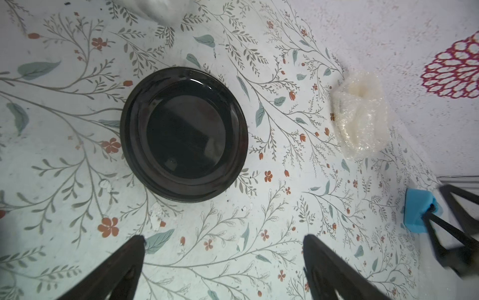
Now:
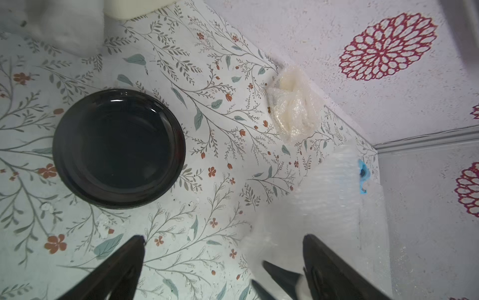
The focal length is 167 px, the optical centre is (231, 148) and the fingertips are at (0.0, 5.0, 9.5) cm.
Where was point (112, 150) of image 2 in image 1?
[175, 133]
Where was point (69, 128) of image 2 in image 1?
[140, 101]
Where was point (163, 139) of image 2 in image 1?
[226, 130]
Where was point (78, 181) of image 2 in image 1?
[140, 161]
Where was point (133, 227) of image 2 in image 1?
[184, 224]
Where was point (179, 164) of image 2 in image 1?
[240, 161]
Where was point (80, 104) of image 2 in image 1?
[151, 78]
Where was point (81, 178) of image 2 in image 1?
[143, 158]
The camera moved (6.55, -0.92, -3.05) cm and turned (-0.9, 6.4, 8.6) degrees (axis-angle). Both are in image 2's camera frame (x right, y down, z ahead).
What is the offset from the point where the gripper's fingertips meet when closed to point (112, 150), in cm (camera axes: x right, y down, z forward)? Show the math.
Match in image 1: (175, 133)
Lens distortion: small
Corrected for the turn = (175, 133) rotated by (0.9, -6.4, -8.6) degrees = (151, 140)
Shift in x = 151 - 112 = 39 px
Pixels from centre = 151 - 231 = -80 px
Depth = (focal length × move right - pixels from centre × move ahead) / shift = (167 × 6.55 - (-80) × (-3.05)) / 39 = (1093.85 - 244) / 39 = 849.85 / 39 = 21.8 cm
Right of the camera = (x - centre x) × depth / focal length = (112 - 231) × 21.8 / 167 = -15.5 cm
Down from the camera = (y - centre y) × depth / focal length = (150 - 148) × 21.8 / 167 = 0.3 cm
Offset = (right, down, depth) - fingertips = (-15.5, 0.3, 21.8) - (0.0, 5.0, 9.5) = (-15.5, -4.7, 12.3) cm
Between the fingers? no
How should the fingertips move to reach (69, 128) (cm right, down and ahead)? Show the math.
Match in image 1: (140, 101)
Lens distortion: small
Corrected for the turn = (140, 101) rotated by (0.9, -6.4, -8.6) degrees = (107, 111)
Shift in x = 107 - 69 = 38 px
Pixels from centre = 107 - 231 = -124 px
Depth = (focal length × move right - pixels from centre × move ahead) / shift = (167 × 6.55 - (-124) × (-3.05)) / 38 = (1093.85 - 378.2) / 38 = 715.65 / 38 = 18.8 cm
Right of the camera = (x - centre x) × depth / focal length = (69 - 231) × 18.8 / 167 = -18.2 cm
Down from the camera = (y - centre y) × depth / focal length = (128 - 148) × 18.8 / 167 = -2.3 cm
Offset = (right, down, depth) - fingertips = (-18.2, -2.3, 18.8) - (0.0, 5.0, 9.5) = (-18.2, -7.3, 9.3) cm
Between the fingers? no
